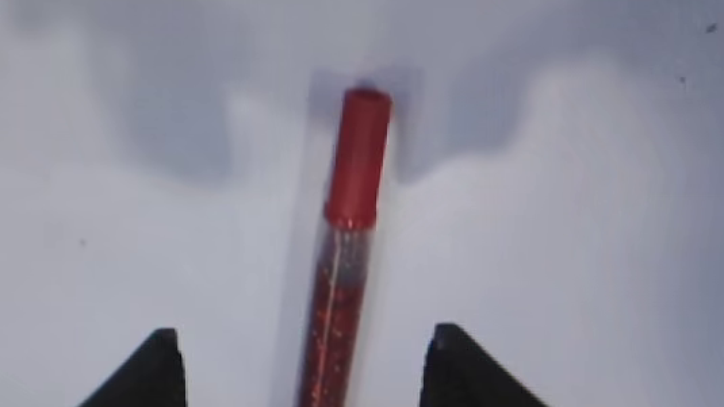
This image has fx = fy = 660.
The glue pen at (337, 298): still ahead of the fingertips after they advance 10 cm in the direction they face? Yes or no?

no

Sighting down the gripper, is the glue pen at (337, 298) within 4 cm of that line? Yes or no?

yes

